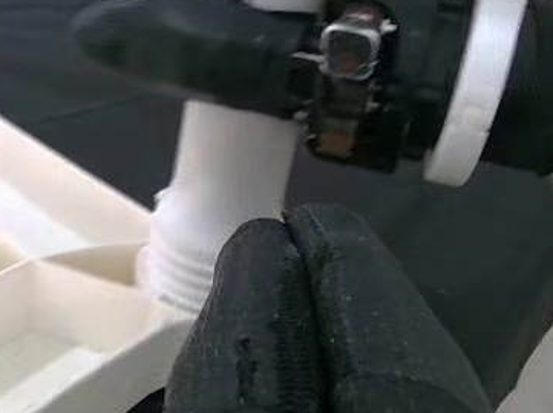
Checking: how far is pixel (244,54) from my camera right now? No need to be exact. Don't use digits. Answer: Fifteen centimetres
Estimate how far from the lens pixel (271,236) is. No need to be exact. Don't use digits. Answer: Eight centimetres
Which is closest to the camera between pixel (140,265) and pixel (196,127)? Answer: Pixel (196,127)
